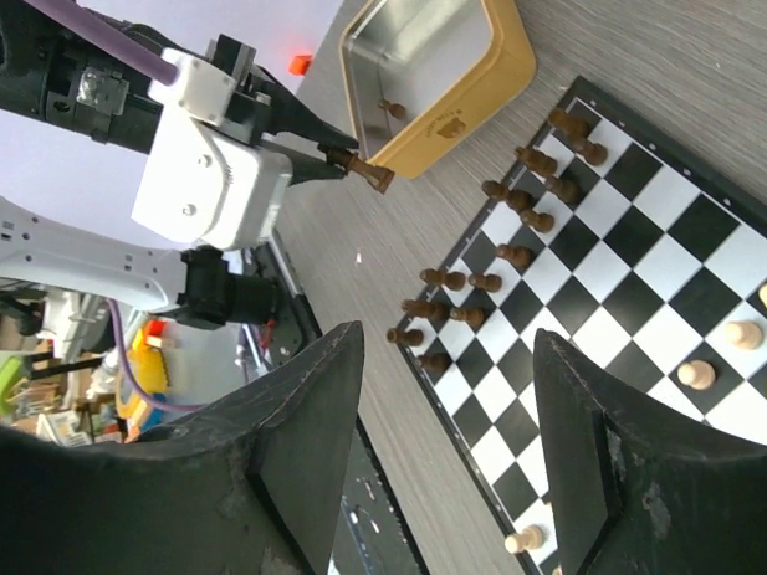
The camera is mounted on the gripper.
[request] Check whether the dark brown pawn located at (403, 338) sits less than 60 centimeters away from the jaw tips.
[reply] Yep
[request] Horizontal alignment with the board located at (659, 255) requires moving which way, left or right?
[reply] Right
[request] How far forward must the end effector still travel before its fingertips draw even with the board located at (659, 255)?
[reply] Around 14.7 centimeters
